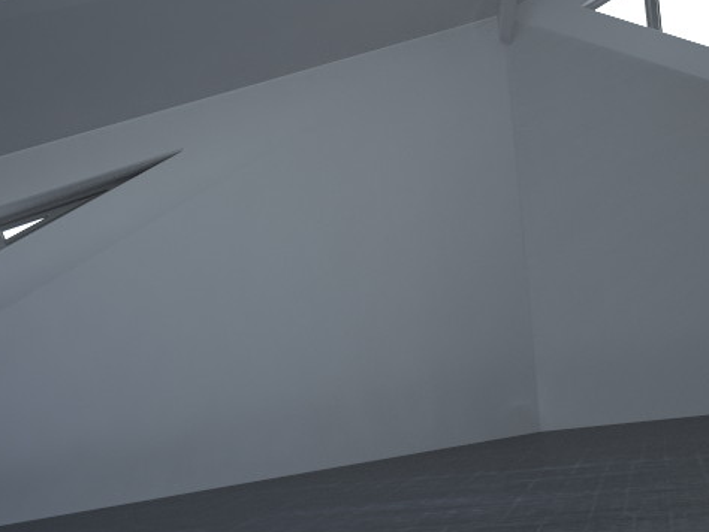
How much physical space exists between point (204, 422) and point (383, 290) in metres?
3.23

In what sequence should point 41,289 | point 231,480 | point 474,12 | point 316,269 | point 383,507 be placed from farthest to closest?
point 474,12 → point 316,269 → point 231,480 → point 41,289 → point 383,507

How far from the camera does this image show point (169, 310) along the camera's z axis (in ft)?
46.7

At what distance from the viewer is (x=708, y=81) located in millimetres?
19158

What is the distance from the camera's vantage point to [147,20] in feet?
44.6

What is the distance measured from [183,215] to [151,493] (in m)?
2.91

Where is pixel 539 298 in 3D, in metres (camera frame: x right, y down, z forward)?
(2.62, 0.46, 18.77)

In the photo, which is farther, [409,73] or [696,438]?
[409,73]

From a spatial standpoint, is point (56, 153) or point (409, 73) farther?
point (409, 73)

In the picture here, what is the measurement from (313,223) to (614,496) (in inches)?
263

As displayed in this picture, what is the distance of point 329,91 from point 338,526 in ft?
25.0

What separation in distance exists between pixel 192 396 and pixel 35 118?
3317 millimetres

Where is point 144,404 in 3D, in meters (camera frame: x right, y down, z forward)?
(-2.11, 1.39, 13.89)

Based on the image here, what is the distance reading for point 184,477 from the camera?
557 inches

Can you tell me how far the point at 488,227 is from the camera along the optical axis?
1826cm

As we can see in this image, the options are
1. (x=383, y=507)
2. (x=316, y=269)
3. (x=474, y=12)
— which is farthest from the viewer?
(x=474, y=12)

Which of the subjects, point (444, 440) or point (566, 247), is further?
point (566, 247)

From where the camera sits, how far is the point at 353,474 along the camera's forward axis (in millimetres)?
14463

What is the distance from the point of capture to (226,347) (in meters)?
14.7

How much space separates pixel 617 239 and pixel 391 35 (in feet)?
15.0

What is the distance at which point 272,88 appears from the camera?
1582 cm

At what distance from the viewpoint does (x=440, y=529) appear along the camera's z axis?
9.20 m

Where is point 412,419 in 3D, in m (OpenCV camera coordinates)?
(0.73, 1.91, 16.74)
